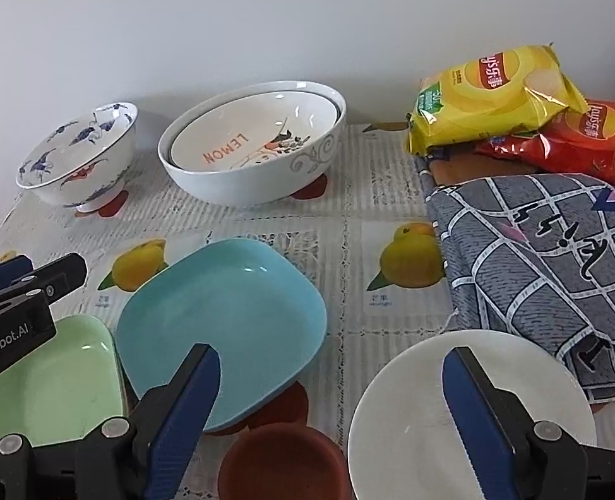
[request] Compare the point at (592, 196) with the point at (42, 335): which one is closer to the camera?
[reply] point at (42, 335)
[request] How far into the scene is the folded checked cloth at (595, 263), counting from the camera (m)? Roughly is fine.
[reply] 0.23
[request] Of the point at (549, 175) and the point at (159, 220), which sits deeper in the scene?
[reply] point at (159, 220)
[request] Give me the range from the camera to the point at (165, 42). Use m. Roughly is fine.
[reply] 0.43
[request] In terms of depth, which comes first from the camera: the point at (473, 128) or the point at (11, 329)?
[reply] point at (11, 329)
[request] If you measured straight from the point at (11, 329) to the folded checked cloth at (595, 263) with a ruler, what would you get (m)? Roughly is fine.
[reply] 0.35
